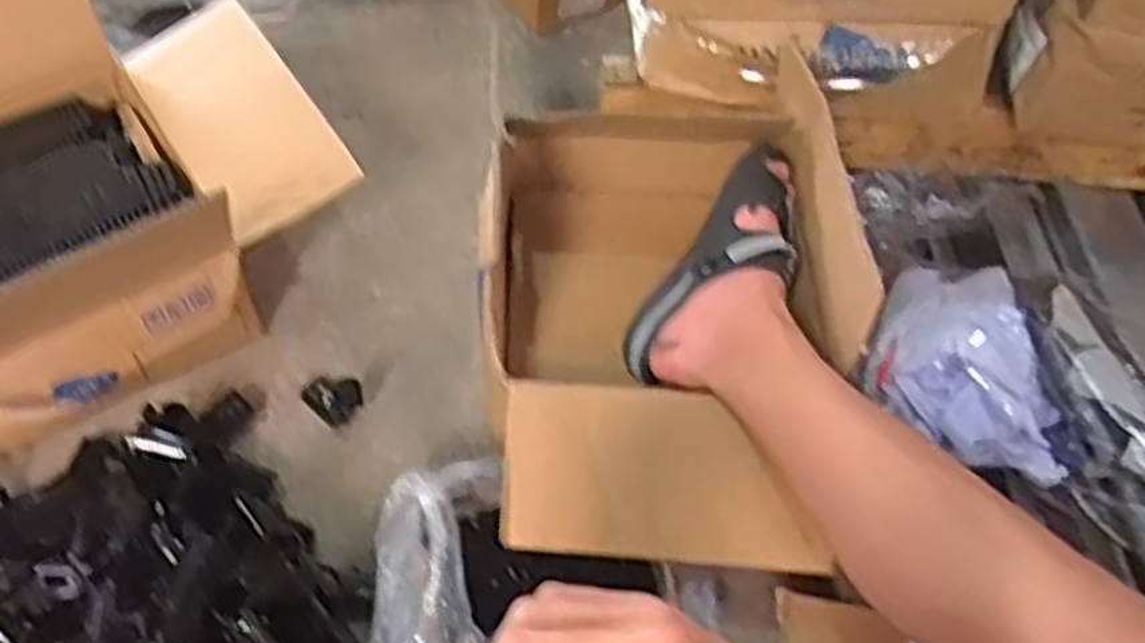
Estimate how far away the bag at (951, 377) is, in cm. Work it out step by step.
Endpoints: (984, 267), (984, 468)
Real size ≈ 17.6 cm
Size in the image = 468 − 267 = 201 px
Focal length ≈ 1020 px
Distance from the camera = focal length × real size ÷ size in the image = 1020 × 17.6 ÷ 201 = 89.3 cm
